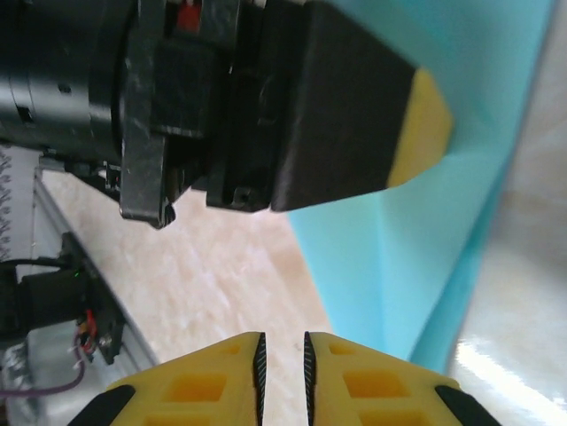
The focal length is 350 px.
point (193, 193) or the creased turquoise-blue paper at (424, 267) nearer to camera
the creased turquoise-blue paper at (424, 267)
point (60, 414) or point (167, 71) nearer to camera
point (167, 71)
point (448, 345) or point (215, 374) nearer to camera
point (215, 374)
